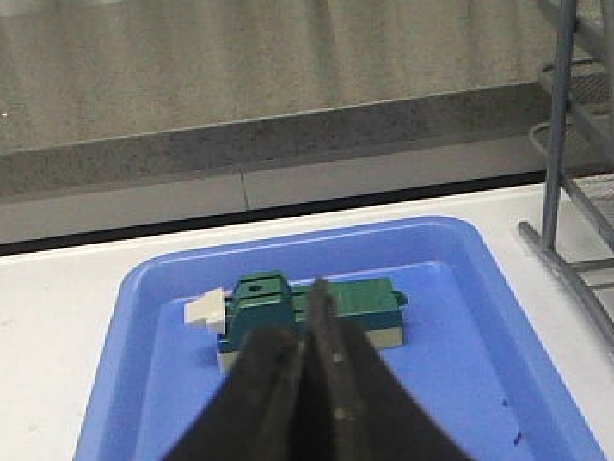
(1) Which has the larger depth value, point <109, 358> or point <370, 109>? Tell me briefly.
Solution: Point <370, 109>, by depth.
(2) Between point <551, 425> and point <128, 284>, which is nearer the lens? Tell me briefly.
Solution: Should be point <551, 425>.
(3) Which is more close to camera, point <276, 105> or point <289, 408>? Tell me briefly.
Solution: Looks like point <289, 408>.
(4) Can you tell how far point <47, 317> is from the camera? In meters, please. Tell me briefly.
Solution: 0.639m or so.
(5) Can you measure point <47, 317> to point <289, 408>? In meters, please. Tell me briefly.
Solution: Estimated: 0.574m.
